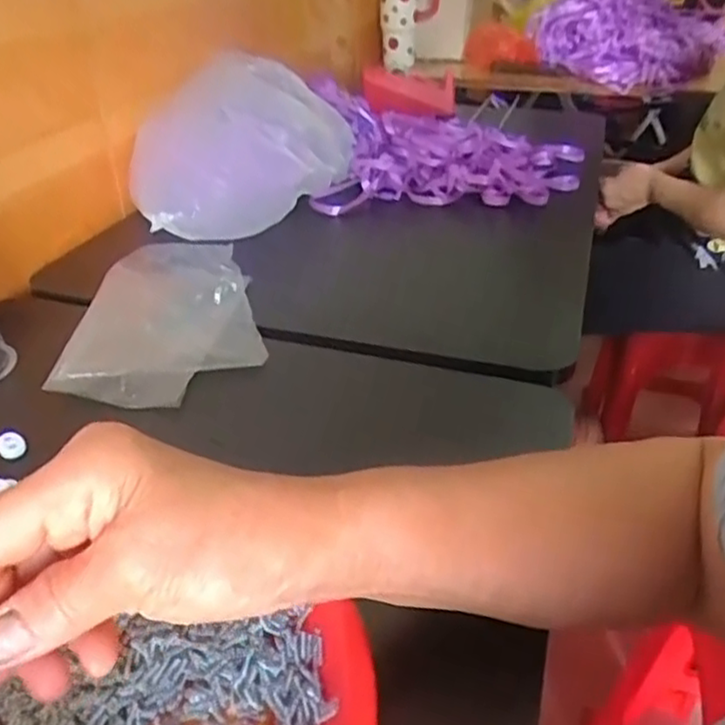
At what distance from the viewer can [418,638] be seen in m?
0.299

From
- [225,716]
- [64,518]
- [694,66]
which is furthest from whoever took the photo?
[694,66]

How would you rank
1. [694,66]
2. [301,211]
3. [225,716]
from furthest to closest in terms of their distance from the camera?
[694,66], [301,211], [225,716]

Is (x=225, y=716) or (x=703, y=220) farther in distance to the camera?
(x=703, y=220)

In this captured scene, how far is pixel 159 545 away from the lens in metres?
0.215

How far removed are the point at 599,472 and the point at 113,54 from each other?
0.677m

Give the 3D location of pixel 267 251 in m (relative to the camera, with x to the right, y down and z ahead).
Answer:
(-0.108, -0.127, 0.795)

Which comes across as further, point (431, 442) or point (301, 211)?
point (301, 211)

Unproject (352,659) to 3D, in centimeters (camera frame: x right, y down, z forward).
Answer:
(-0.4, 12.5, 29.5)

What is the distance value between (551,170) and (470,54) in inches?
27.66

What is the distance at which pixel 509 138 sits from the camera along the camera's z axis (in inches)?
35.96

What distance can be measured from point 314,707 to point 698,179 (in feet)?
3.465

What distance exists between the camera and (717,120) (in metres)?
1.149

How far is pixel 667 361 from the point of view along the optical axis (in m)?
1.223

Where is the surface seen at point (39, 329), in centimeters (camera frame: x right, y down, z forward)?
(-26.7, -2.7, 57.7)

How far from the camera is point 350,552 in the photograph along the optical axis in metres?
0.251

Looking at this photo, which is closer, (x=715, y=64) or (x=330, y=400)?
(x=330, y=400)

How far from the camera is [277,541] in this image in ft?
0.760

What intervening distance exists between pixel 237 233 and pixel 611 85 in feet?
3.398

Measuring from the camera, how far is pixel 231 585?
224 mm

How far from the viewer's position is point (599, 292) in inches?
46.11

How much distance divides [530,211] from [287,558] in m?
0.657

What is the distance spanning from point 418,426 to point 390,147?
42.8 cm
